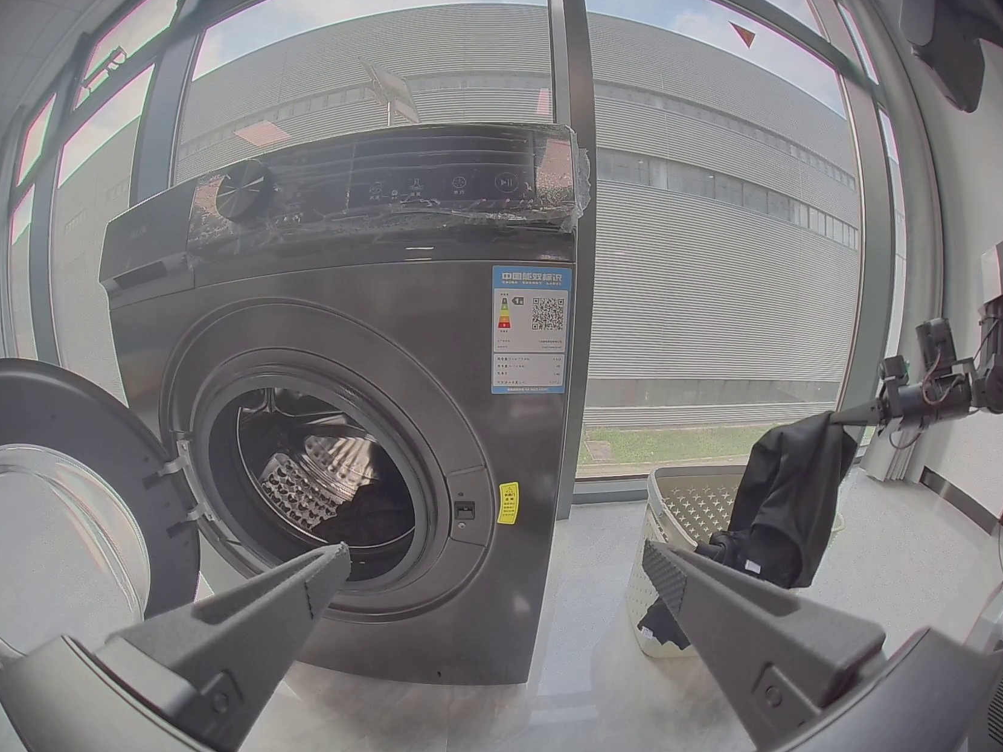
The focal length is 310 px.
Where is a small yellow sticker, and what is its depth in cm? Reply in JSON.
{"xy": [506, 504], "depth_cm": 31.9}
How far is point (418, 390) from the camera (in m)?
0.284
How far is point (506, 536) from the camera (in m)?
0.334
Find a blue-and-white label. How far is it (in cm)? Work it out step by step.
Pixel: (530, 330)
Edges: (529, 393), (532, 266)
Span in pixels = sqrt((532 - 529)^2 + (393 - 266)^2) = 127 px
True span: about 11.1 cm
Depth = focal length * true span / span in pixels = 310 * 11.1 / 127 = 27.1 cm
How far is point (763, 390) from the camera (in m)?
0.986
